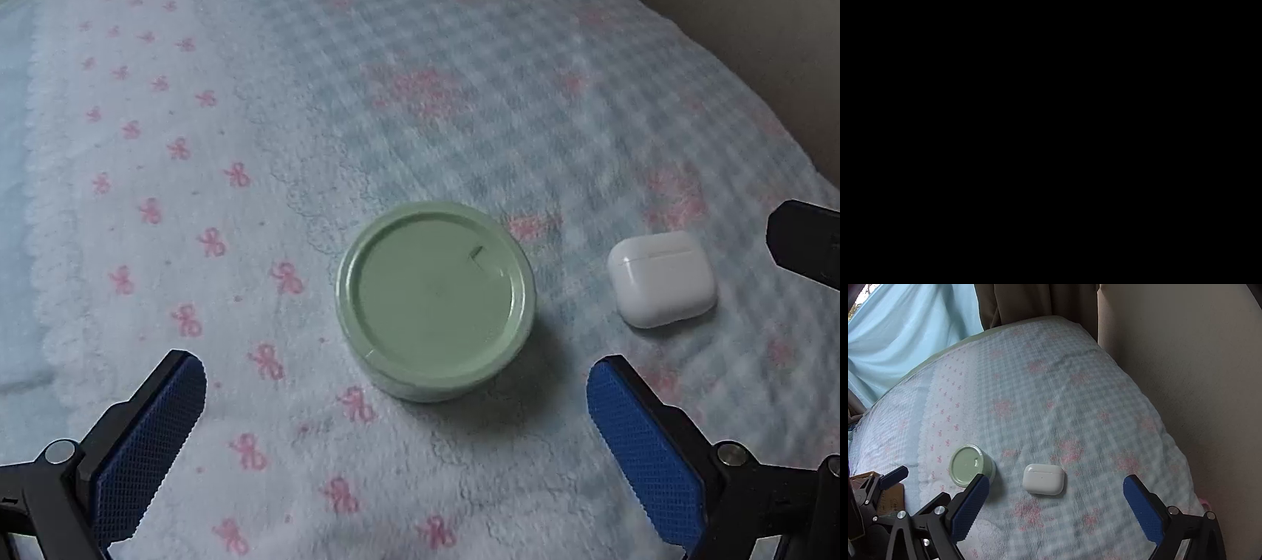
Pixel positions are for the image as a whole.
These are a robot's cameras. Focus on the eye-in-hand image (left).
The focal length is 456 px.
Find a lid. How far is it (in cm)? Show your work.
Position in the image: (435, 292)
Opposite edges: (350, 347), (521, 248)
Size in the image = √((521 − 350)² + (347 − 248)²) = 198 px
True size ≈ 6.8 cm
Distance = focal length × true size ÷ size in the image = 456 × 6.8 ÷ 198 = 15.7 cm
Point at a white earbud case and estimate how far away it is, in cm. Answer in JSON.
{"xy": [662, 279], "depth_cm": 17.6}
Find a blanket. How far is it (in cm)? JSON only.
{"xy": [325, 107], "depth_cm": 23.4}
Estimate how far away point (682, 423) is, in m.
0.073
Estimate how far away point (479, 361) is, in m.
0.140
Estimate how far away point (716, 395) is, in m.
0.164
